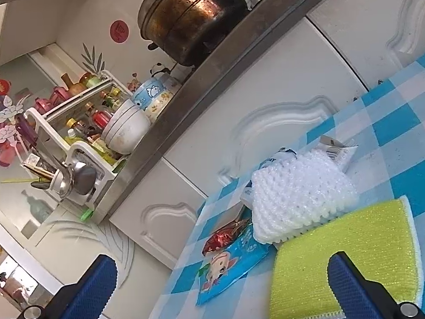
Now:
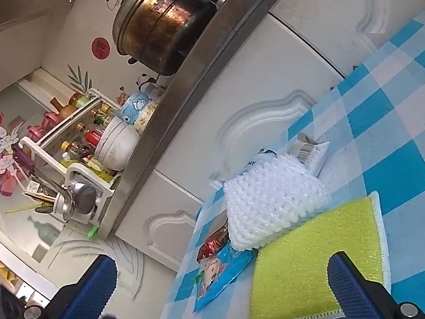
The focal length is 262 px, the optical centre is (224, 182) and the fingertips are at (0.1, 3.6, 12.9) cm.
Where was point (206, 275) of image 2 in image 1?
[212, 268]
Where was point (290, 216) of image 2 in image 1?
[322, 210]
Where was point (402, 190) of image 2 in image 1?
out of view
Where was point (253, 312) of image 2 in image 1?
[274, 307]
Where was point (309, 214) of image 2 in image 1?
[339, 211]
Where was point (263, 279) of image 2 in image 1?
[286, 273]
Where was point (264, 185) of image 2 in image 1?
[298, 177]
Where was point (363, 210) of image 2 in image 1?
[396, 210]
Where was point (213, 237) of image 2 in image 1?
[224, 230]
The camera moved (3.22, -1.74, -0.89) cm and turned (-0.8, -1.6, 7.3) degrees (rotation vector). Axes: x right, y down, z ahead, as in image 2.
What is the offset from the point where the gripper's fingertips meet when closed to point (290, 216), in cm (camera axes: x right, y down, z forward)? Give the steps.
In image 1: (322, 210)
Lens distortion: too large to triangulate
Estimated depth ≈ 20.5 cm
Right of the camera = (x − centre x) × depth ÷ focal length = (290 − 224) × 20.5 ÷ 262 = 5.2 cm
Down from the camera = (y − centre y) × depth ÷ focal length = (216 − 182) × 20.5 ÷ 262 = 2.7 cm
From the fingertips = (right, down, depth) − fingertips = (5.2, 2.7, 20.5) − (0.1, 3.6, 12.9) = (5.1, -0.9, 7.6) cm
Between the fingers? no
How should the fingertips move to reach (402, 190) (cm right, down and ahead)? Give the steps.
In image 1: out of view, so can't triangulate
Estimated depth ≈ 15.9 cm
Right of the camera ≈ 13.0 cm
Down from the camera ≈ 0.6 cm
From the fingertips = (right, down, depth) − fingertips = (13.0, 0.6, 15.9) − (0.1, 3.6, 12.9) = (12.9, -3.0, 3.0) cm
Between the fingers? no
